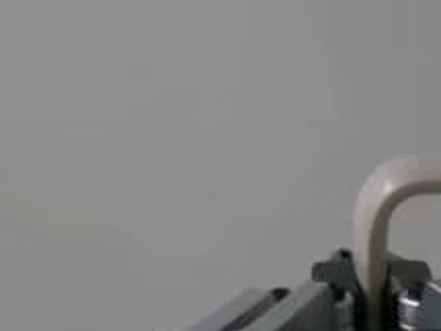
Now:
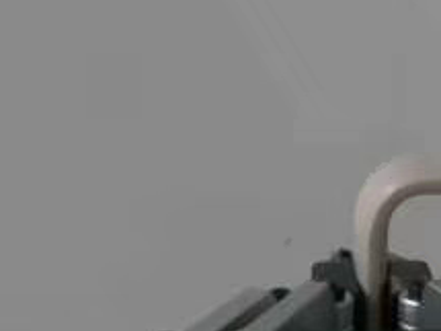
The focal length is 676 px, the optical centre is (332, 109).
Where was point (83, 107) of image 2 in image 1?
out of view
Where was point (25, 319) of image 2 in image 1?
[271, 89]
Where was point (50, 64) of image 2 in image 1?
out of view
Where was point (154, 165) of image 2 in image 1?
out of view
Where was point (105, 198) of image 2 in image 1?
out of view
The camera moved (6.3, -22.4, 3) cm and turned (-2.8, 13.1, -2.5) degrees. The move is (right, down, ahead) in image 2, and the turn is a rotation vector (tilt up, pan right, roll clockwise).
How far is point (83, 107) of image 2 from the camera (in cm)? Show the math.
Same point in image 1: out of view, so can't triangulate
Estimated depth: about 52.2 cm
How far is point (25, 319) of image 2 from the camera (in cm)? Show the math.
Same point in image 1: (271, 89)
Lens distortion: small
Corrected for the turn = (271, 89) rotated by (2.8, -13.1, 2.5) degrees = (110, 48)
Shift in y = 48 - 319 = -271 px
Pixels from centre = 48 - 109 = -61 px
Depth = (focal length * move down - pixels from centre * move ahead) / shift = (676 * (-22.4) - (-61) * 3) / (-271) = (-15142.4 - (-183)) / (-271) = -14959.4 / (-271) = 55.2 cm
